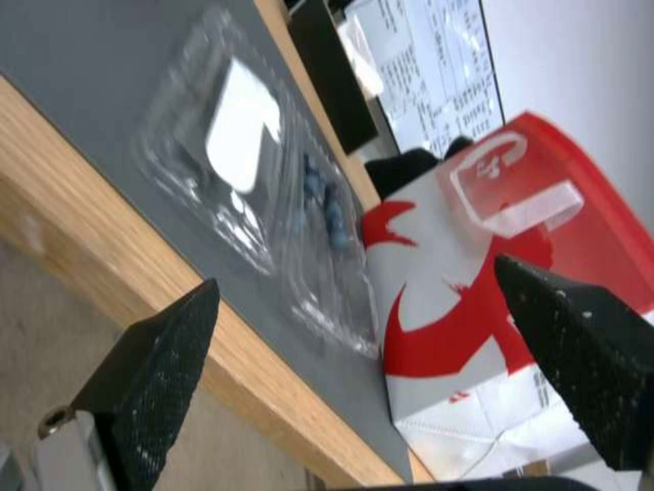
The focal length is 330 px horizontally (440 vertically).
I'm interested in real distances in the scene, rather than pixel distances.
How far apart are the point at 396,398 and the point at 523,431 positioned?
152 millimetres

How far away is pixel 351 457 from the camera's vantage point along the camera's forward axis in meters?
0.25

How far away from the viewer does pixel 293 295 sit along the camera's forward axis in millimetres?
248

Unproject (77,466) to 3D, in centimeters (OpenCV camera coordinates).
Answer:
(-4.4, 2.9, 5.9)

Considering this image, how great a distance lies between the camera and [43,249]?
119 mm

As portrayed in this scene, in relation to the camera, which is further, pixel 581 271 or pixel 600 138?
pixel 600 138

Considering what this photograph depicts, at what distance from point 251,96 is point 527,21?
3.00m

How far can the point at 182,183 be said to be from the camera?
18.7 cm

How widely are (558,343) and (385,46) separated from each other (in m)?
2.87

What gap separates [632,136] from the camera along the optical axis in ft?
9.19

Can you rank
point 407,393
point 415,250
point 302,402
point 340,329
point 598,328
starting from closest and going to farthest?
1. point 598,328
2. point 302,402
3. point 340,329
4. point 407,393
5. point 415,250

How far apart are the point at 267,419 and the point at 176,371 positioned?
115 mm

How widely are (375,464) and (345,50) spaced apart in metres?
0.54

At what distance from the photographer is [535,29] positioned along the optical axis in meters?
2.51

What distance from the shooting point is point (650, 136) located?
9.155 ft

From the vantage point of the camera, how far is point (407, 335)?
402mm

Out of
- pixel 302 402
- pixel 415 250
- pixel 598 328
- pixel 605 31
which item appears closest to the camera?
pixel 598 328

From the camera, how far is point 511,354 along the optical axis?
33.0 centimetres

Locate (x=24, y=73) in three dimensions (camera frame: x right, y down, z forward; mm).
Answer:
(-116, -51, 128)

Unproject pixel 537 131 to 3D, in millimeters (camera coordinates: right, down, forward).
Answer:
(276, -114, 425)

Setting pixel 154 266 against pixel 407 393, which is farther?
pixel 407 393

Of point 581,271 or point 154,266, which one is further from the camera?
point 581,271
